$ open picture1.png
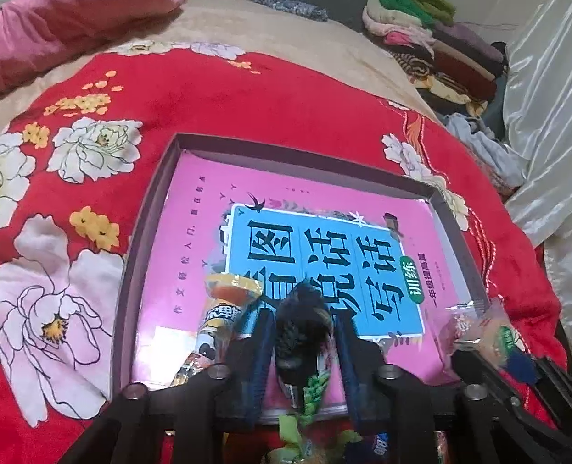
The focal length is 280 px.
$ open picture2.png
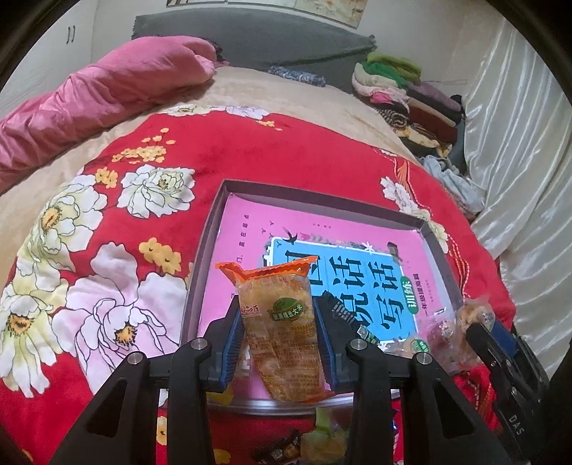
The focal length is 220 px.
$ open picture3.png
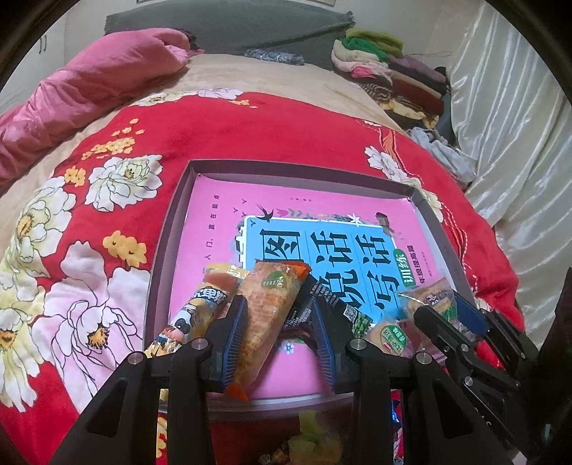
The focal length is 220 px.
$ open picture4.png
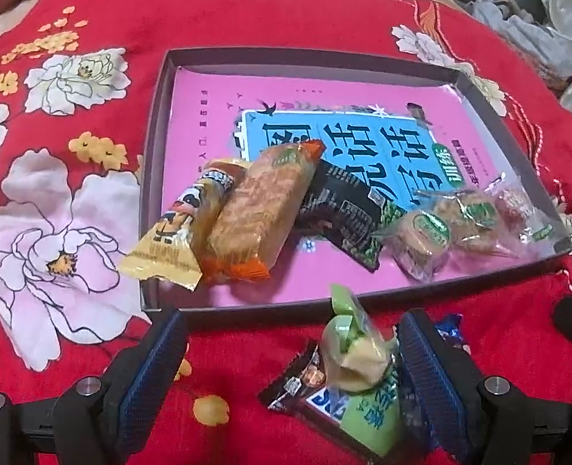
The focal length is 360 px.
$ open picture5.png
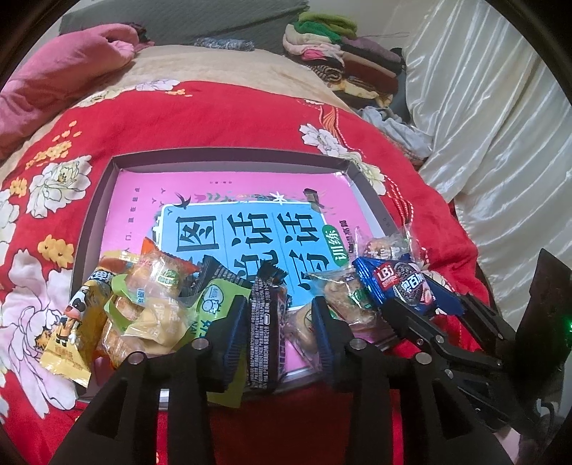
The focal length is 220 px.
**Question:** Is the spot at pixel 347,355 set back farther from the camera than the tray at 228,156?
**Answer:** No

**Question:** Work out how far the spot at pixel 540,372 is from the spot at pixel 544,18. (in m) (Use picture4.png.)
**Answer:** The distance from the spot at pixel 540,372 to the spot at pixel 544,18 is 1.845 m.

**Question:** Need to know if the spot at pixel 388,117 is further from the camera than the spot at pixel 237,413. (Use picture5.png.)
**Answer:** Yes

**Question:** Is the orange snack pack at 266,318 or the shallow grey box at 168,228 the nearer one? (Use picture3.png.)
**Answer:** Measured from the camera, the closer of the orange snack pack at 266,318 and the shallow grey box at 168,228 is the orange snack pack.

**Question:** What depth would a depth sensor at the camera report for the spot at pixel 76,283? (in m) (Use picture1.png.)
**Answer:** The camera sees the spot at pixel 76,283 at a depth of 0.162 m.

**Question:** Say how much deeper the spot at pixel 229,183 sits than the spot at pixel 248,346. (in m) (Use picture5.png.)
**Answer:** The depth of the spot at pixel 229,183 exceeds that of the spot at pixel 248,346 by 0.115 m.

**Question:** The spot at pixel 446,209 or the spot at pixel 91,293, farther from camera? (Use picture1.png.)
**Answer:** Of the spot at pixel 446,209 and the spot at pixel 91,293, the one with the larger depth is the spot at pixel 446,209.

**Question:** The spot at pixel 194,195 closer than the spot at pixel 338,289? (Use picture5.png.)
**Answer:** No

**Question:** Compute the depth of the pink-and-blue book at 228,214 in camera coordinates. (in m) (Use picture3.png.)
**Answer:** Measured from the camera, the pink-and-blue book at 228,214 is 0.211 m away.

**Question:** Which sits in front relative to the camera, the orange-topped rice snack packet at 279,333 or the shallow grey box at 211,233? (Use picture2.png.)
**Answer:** Of the orange-topped rice snack packet at 279,333 and the shallow grey box at 211,233, nearest the camera position is the orange-topped rice snack packet.

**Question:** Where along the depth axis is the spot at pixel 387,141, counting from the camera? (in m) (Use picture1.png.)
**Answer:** The spot at pixel 387,141 lies at roughly 0.409 m from the camera.

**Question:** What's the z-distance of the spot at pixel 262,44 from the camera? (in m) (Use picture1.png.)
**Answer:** The photo places the spot at pixel 262,44 at a depth of 0.600 m.

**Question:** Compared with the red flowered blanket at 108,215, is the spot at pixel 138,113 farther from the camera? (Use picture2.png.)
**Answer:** Yes

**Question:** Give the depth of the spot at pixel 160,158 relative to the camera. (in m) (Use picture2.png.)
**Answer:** In camera coordinates, the spot at pixel 160,158 has a depth of 0.277 m.

